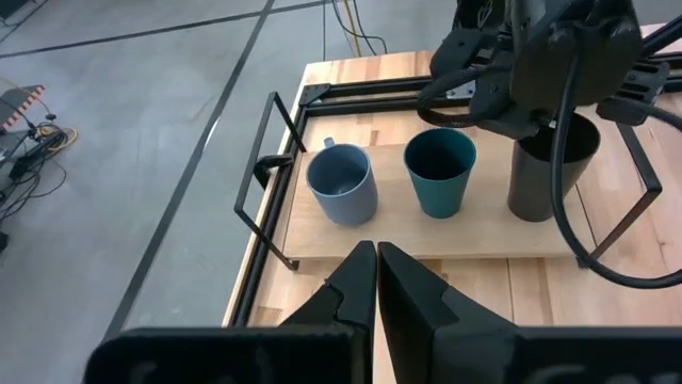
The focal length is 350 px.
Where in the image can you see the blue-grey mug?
(343, 185)

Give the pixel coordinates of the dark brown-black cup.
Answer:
[544, 172]

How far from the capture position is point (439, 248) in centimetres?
45.5

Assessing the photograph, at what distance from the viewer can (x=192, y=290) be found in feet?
5.129

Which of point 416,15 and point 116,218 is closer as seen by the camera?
point 116,218

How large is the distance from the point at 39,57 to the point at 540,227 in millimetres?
4780

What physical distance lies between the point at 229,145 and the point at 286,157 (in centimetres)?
157.0

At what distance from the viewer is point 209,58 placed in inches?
107.34

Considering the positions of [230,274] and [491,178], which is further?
[230,274]

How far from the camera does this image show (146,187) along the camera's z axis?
203.2 cm

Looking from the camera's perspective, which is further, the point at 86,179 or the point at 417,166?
the point at 86,179

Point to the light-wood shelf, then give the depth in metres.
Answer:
(480, 228), 0.456 metres

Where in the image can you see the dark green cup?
(439, 172)

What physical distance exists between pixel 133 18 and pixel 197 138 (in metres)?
2.303

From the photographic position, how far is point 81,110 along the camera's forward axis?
2.717 metres

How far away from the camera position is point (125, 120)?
2.498 m

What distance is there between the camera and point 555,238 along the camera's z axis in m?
0.425

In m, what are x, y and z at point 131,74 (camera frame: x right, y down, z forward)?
(-1.784, -1.021, 2.871)

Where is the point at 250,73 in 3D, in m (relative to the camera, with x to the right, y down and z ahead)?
(-0.670, -0.882, 2.476)

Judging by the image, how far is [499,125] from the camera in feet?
0.885

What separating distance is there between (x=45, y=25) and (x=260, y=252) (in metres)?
5.221
